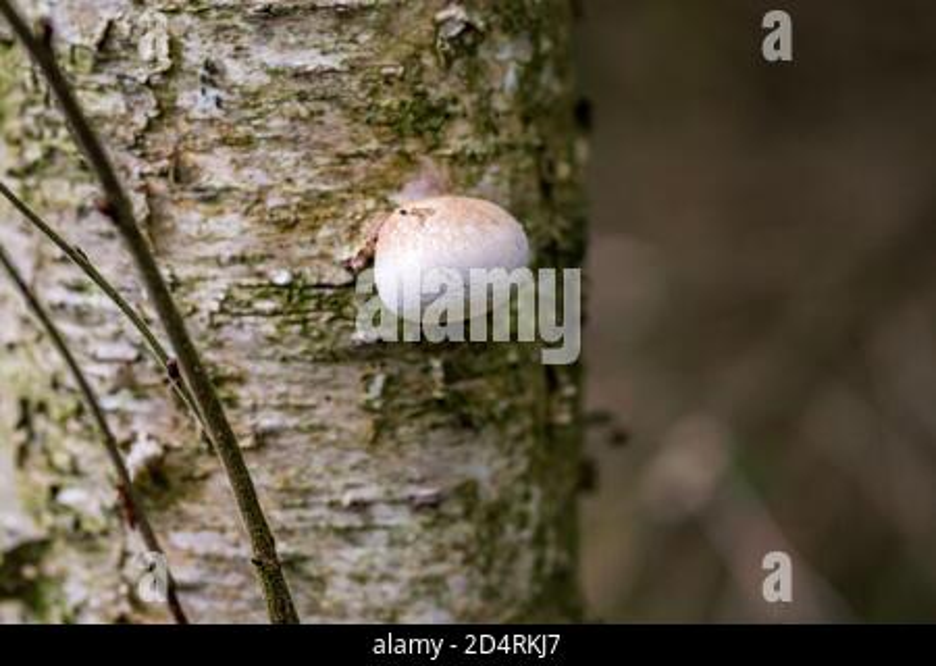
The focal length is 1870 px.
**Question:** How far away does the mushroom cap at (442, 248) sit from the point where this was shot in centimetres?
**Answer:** 63.9 cm

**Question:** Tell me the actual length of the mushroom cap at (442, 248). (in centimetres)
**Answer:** 5.2 cm

